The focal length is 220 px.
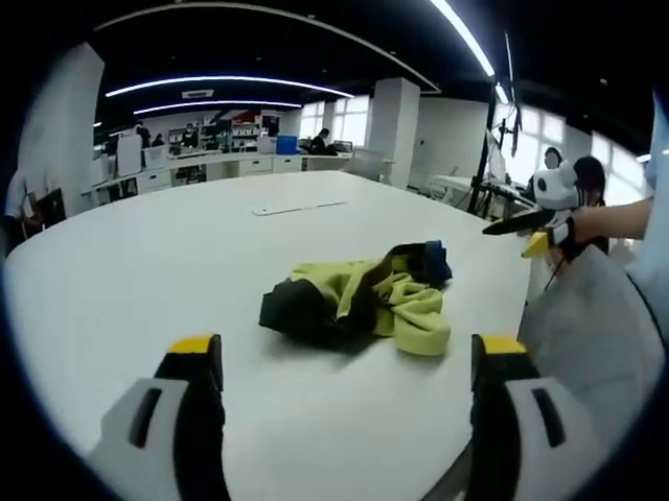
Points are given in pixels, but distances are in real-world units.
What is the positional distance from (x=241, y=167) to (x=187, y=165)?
0.626 m

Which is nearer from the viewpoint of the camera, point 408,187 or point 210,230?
point 210,230

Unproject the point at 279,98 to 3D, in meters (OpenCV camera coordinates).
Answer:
(-1.982, -4.547, 5.445)

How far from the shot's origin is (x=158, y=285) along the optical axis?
0.242 meters

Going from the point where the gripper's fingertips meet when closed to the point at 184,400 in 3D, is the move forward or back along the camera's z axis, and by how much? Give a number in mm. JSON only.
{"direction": "back", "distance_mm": 77}

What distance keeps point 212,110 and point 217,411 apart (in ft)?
24.316

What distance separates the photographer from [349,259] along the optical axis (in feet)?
1.231

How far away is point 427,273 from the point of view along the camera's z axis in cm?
28.3

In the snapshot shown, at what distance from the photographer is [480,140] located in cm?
355.9

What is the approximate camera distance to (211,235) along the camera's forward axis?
406mm

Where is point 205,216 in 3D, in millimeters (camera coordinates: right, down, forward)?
(-368, -80, 498)

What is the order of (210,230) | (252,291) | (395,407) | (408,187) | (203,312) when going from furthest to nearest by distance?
(408,187), (210,230), (252,291), (203,312), (395,407)

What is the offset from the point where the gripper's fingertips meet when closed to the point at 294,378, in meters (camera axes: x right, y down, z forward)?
(-0.043, 0.069, 0.047)

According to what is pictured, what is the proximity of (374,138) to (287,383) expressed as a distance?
471.6 cm

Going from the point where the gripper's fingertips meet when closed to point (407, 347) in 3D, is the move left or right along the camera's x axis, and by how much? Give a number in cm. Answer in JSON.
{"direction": "right", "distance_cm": 6.6}

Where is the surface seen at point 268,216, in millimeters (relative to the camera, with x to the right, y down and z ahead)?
(-191, -76, 529)

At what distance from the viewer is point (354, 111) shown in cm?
512.1

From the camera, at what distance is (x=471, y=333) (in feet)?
0.759

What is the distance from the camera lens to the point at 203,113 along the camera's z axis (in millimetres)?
4639

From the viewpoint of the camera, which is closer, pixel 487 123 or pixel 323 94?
pixel 487 123

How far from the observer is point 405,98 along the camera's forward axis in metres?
3.526

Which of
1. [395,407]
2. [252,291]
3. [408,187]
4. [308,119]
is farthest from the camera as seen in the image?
[308,119]

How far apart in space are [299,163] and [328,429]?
2715mm

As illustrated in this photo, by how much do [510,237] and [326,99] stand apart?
22.257 ft

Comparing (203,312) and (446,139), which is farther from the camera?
(446,139)

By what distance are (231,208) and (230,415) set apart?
0.557 m

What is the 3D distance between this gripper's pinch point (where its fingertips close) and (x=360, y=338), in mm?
112
